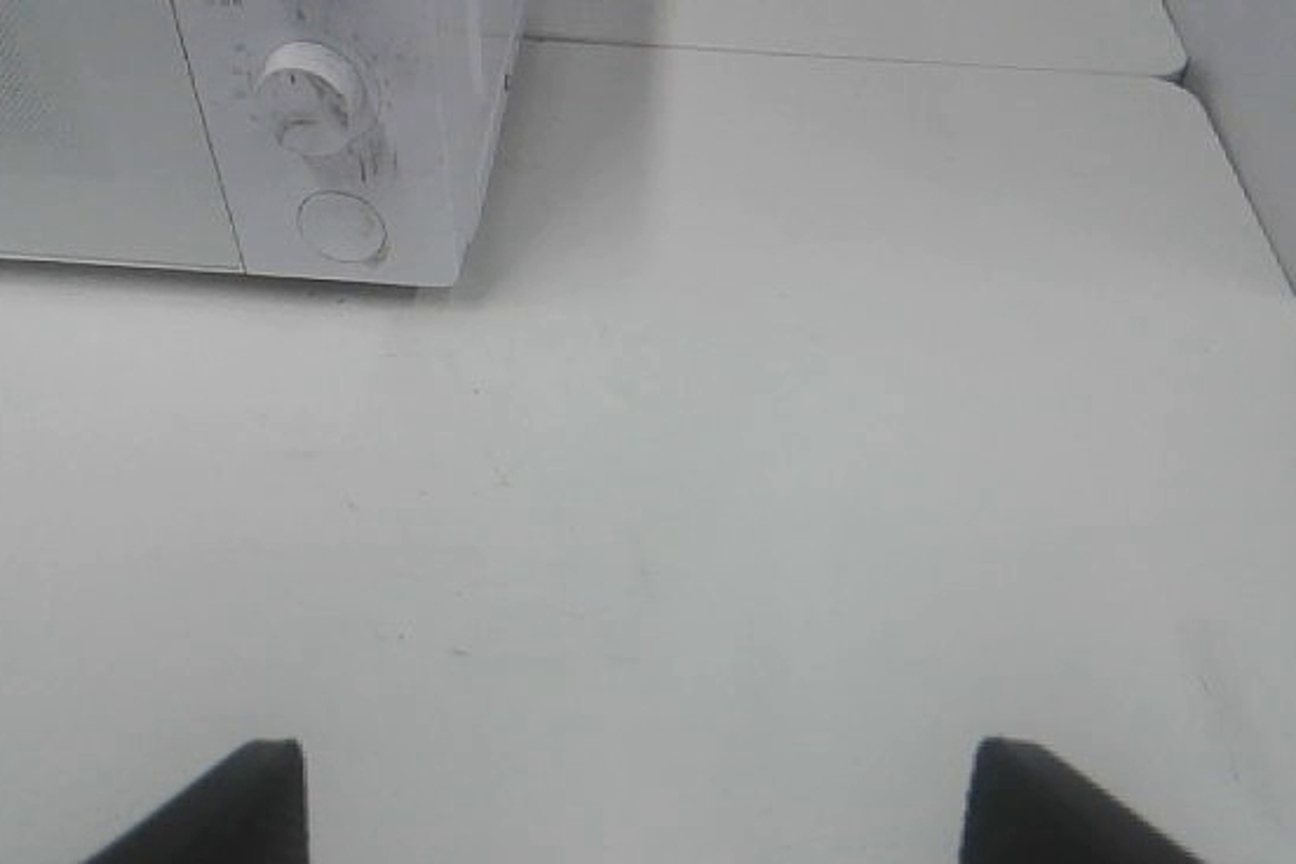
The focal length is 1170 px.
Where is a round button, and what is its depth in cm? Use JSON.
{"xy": [341, 224], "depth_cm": 49.4}
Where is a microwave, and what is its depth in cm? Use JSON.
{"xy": [289, 139], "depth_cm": 44.5}
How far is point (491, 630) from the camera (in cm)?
42.2
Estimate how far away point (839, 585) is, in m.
0.441
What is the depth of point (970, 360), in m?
0.527
